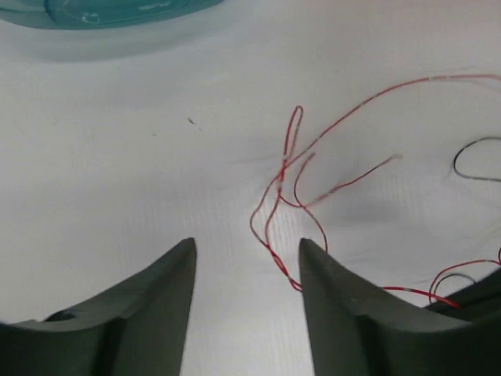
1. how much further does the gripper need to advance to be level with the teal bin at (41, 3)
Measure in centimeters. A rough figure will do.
16 centimeters.
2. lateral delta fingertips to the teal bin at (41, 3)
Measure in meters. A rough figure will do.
0.12 meters left.
